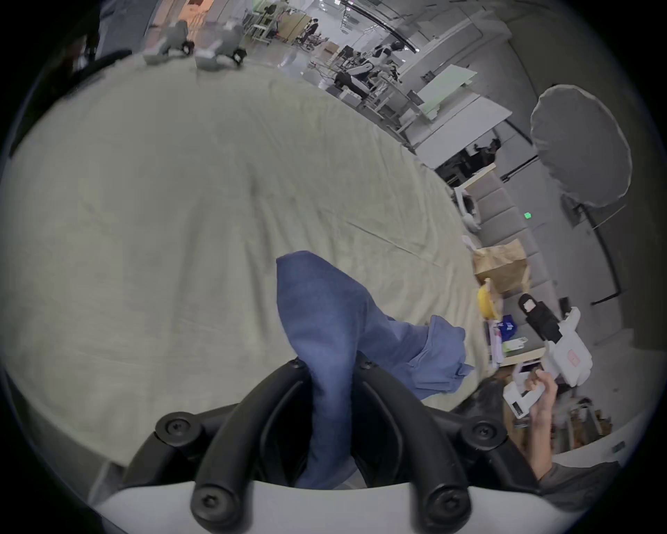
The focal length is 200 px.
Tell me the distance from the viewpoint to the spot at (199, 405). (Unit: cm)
12.7 cm.
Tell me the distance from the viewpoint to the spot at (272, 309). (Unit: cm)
21.3 cm.
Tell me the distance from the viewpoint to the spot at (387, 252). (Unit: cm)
38.9 cm.
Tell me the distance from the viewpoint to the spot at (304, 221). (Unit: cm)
29.2 cm.
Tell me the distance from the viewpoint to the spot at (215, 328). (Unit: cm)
16.8 cm.
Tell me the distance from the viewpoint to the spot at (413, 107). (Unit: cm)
291.6 cm.
